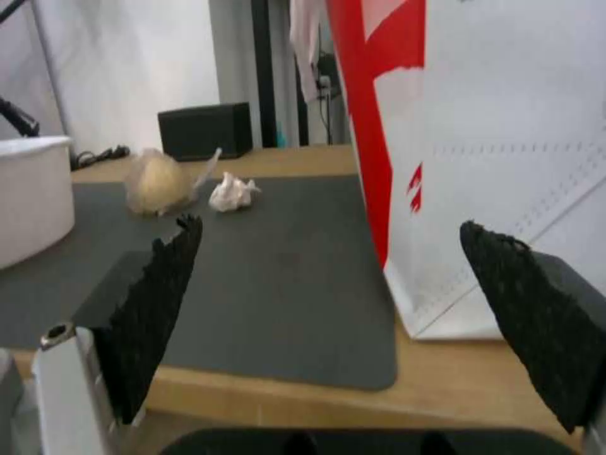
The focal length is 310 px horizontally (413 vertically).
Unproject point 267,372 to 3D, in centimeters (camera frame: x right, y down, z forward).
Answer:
(-2.4, 7.0, 19.8)

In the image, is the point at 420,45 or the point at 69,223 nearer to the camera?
the point at 420,45

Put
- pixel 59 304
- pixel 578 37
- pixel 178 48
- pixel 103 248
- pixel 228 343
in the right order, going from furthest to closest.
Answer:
pixel 178 48 > pixel 103 248 > pixel 59 304 > pixel 228 343 > pixel 578 37

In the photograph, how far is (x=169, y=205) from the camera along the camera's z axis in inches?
17.80

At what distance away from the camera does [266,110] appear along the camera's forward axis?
961 millimetres

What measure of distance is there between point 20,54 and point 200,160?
642 millimetres

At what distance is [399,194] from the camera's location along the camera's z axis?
0.198 metres

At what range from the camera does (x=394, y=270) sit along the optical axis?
0.213 meters

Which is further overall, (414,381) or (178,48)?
(178,48)

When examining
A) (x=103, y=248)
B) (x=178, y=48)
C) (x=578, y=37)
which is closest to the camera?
(x=578, y=37)

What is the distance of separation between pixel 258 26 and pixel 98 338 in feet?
3.095

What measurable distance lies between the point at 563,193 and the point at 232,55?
893 millimetres

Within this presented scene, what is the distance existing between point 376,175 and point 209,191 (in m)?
0.396

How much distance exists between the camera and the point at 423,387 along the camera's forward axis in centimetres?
18.1

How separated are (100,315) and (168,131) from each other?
0.763 metres

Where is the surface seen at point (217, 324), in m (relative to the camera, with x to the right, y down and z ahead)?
(-0.068, 0.058, 0.243)

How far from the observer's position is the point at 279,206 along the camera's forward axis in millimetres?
456

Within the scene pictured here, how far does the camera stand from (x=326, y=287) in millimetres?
275

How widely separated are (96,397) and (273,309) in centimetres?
19.2

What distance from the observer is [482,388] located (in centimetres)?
17.5

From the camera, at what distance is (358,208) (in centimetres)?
42.3

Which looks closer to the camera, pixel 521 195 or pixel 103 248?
pixel 521 195

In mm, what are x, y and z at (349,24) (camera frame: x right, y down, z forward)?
(31, -103, 208)
